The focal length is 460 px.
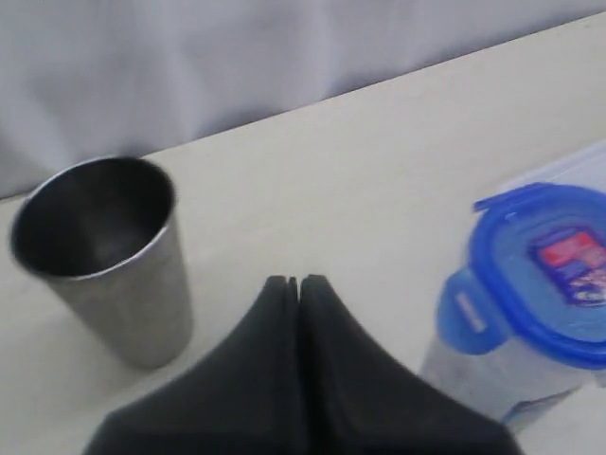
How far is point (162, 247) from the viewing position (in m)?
0.257

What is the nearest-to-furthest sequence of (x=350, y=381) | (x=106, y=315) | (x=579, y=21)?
(x=350, y=381) < (x=106, y=315) < (x=579, y=21)

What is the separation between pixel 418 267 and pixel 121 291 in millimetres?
256

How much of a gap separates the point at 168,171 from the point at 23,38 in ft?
0.591

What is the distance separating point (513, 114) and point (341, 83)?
20.2cm

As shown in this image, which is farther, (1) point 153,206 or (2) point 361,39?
(2) point 361,39

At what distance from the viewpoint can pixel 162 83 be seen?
18.22 inches

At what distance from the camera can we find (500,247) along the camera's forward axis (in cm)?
20.3

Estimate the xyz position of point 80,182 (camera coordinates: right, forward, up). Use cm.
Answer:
(-13.7, 29.1, 1.5)

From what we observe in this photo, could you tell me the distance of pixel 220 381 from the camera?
0.070 metres

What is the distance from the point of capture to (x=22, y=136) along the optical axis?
43.4 cm

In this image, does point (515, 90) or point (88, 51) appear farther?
point (515, 90)

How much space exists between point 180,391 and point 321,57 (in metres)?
0.494

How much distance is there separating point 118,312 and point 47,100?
248 millimetres

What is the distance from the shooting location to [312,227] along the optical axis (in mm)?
450

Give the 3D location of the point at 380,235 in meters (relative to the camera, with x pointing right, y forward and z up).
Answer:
(0.074, 0.439, -0.028)

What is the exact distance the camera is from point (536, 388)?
0.659 feet

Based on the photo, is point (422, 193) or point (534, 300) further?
point (422, 193)

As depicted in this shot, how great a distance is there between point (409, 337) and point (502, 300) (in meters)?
0.198

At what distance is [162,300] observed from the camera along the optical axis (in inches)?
11.28

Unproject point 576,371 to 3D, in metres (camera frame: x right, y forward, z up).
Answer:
(0.104, 0.178, -0.062)

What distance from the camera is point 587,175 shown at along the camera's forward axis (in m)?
0.472

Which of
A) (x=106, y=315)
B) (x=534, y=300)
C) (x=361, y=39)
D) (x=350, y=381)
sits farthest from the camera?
(x=361, y=39)
